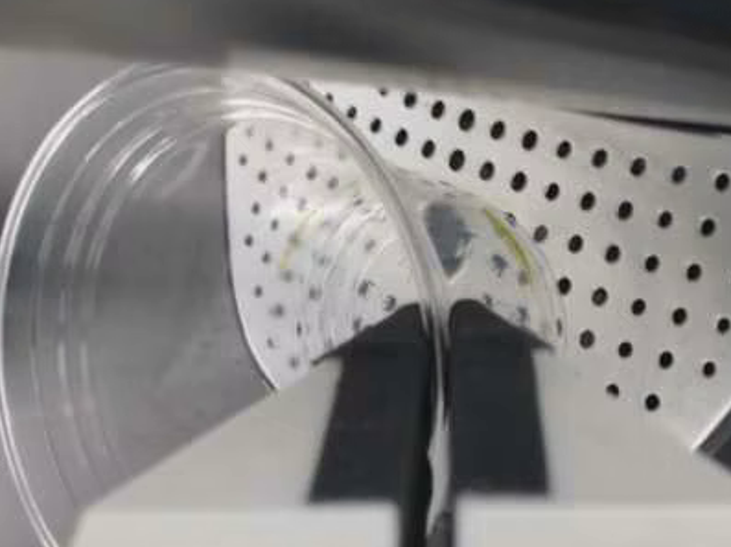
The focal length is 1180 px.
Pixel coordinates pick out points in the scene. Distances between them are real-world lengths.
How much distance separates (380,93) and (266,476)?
20.0cm

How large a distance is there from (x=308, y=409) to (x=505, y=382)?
0.053ft

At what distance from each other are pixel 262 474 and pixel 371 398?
1.5 cm

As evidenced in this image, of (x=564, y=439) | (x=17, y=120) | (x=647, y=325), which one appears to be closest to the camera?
(x=564, y=439)

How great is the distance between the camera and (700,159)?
21.2cm

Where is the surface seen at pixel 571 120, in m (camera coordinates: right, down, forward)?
(0.041, -0.030, 0.232)

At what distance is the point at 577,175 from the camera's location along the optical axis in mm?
231

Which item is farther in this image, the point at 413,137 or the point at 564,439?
the point at 413,137

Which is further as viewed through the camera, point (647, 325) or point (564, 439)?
point (647, 325)

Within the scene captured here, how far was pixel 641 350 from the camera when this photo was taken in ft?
0.724

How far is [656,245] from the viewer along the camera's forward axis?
21.9 centimetres

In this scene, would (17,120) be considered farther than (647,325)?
Yes

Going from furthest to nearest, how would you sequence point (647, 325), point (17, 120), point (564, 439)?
point (17, 120), point (647, 325), point (564, 439)

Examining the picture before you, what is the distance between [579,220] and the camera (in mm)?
231

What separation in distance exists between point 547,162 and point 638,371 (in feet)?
0.151

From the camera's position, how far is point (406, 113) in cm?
26.4

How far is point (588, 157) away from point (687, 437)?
5.8 centimetres

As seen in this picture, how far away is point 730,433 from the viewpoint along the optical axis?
0.209m

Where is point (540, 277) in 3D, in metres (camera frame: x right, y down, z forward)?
(0.035, 0.001, 0.235)

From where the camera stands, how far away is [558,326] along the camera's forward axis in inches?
9.19

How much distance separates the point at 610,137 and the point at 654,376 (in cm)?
4.7

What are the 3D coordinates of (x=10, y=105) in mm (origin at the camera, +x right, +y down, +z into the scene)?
(-134, -63, 456)

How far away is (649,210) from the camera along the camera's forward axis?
0.722 feet
